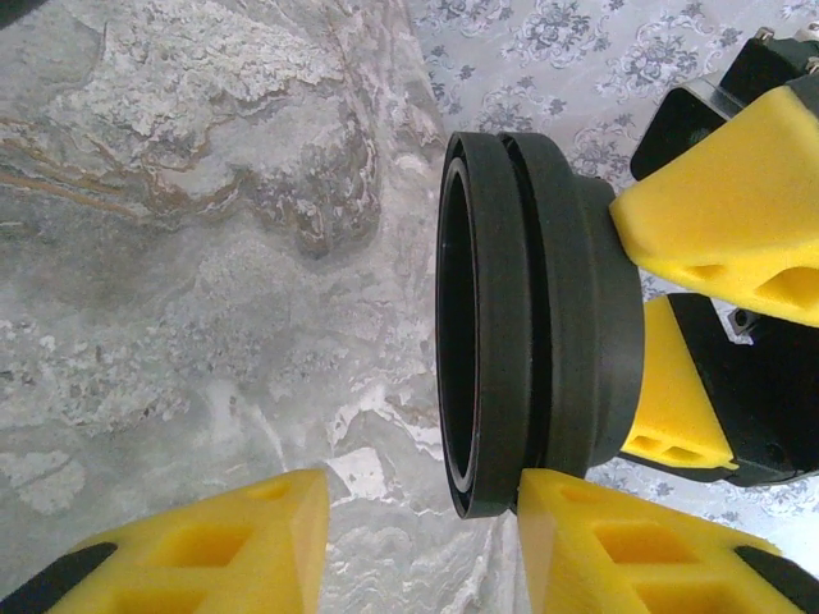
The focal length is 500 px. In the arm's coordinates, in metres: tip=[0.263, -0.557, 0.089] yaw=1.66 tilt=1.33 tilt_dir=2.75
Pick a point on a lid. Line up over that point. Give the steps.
Lid: pixel (538, 321)
Spot straight below the gripper: (422, 496)
Offset right in the picture ≈ -0.011 m (as if seen from straight overhead; perspective puts the point's pixel right of the landing spot)
Offset up in the picture ≈ 0.023 m
Picture right, in the arm's axes = (cos(yaw), sin(yaw)) = (cos(1.66), sin(1.66)) = (-0.089, 0.996)
Picture up, in the arm's axes = (-sin(yaw), cos(yaw)) = (-0.996, -0.089)
Move = offset right × picture right + offset up × picture up = -0.011 × (-0.089, 0.996) + 0.023 × (-0.996, -0.089) = (-0.022, -0.013) m
New position = tip + move = (0.263, -0.557) + (-0.022, -0.013) = (0.241, -0.570) m
Length of the move = √((-0.022)² + (-0.013)²) = 0.026 m
Lined up already (within 0.02 m)? 0.026 ≥ 0.02, so no
